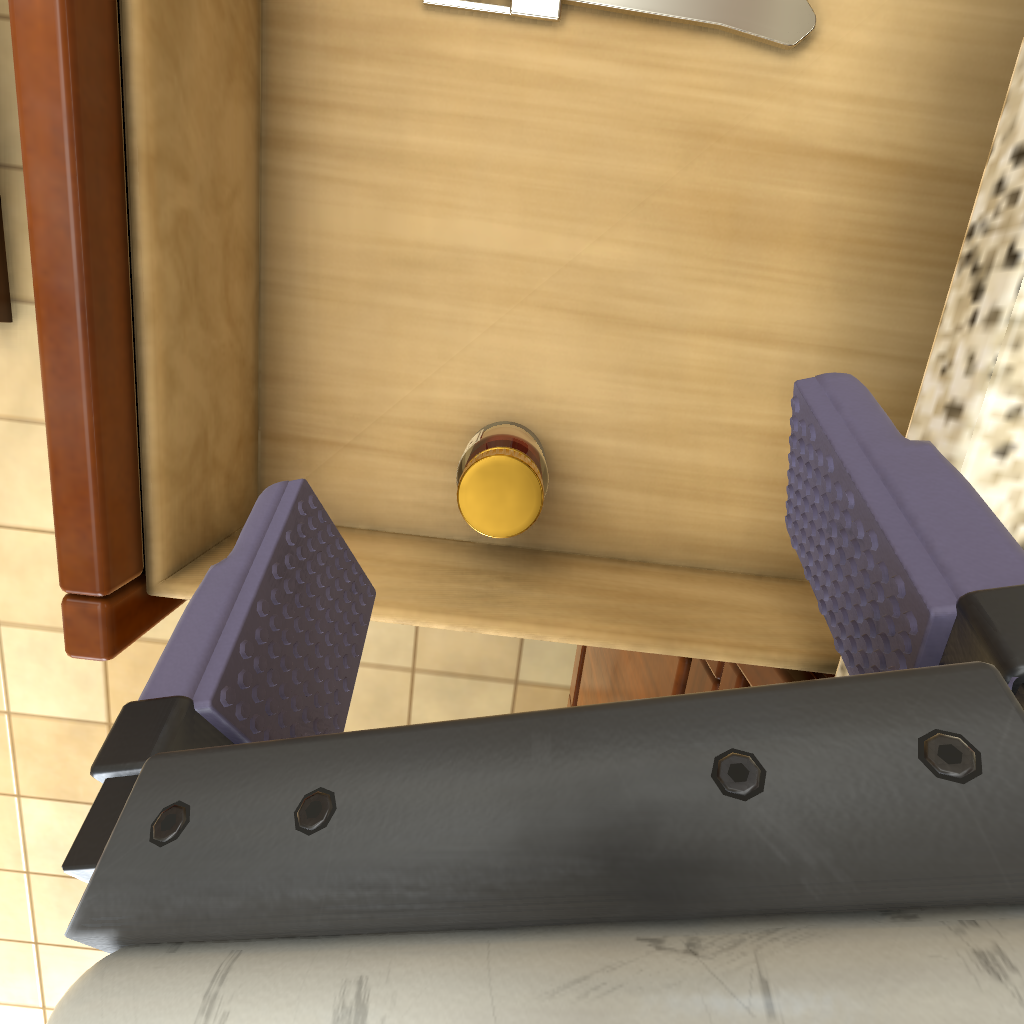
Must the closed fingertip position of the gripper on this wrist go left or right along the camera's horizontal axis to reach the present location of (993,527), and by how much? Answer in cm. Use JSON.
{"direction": "right", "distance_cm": 5.1}

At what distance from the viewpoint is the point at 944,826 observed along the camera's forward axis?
0.051 m

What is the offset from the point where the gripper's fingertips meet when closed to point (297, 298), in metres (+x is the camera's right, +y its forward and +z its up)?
(-0.125, 0.205, 0.114)

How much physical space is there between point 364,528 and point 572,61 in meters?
0.268

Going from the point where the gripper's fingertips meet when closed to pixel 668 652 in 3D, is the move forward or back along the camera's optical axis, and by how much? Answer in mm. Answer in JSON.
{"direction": "forward", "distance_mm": 146}

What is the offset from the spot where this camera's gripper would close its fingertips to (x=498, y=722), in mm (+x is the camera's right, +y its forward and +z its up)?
(-10, -63, -25)

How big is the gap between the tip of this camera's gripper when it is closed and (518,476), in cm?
14.3

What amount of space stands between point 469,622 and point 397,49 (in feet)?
0.917

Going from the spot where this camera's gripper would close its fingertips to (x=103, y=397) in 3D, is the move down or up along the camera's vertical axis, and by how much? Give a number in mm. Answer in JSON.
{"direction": "up", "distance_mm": 41}

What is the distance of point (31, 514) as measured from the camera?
1125mm

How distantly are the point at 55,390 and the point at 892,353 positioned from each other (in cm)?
39.3

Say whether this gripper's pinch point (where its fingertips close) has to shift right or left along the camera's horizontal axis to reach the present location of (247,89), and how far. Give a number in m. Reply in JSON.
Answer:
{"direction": "left", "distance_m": 0.135}

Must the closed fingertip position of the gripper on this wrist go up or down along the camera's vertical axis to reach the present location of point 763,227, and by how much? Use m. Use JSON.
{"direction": "up", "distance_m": 0.146}

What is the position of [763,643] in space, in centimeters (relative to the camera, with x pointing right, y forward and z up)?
(11.6, 28.5, -6.0)

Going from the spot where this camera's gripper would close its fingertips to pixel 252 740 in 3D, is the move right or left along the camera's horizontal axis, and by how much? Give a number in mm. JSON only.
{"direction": "left", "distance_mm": 49}

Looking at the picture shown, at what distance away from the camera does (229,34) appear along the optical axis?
274mm

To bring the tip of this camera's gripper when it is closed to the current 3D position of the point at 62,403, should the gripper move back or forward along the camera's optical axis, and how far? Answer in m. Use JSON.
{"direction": "forward", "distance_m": 0.095}

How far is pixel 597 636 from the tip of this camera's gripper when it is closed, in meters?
0.159

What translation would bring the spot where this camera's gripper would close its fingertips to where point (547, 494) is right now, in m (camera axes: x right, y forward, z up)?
(0.013, 0.233, 0.008)

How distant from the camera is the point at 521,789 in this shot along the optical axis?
0.062 metres
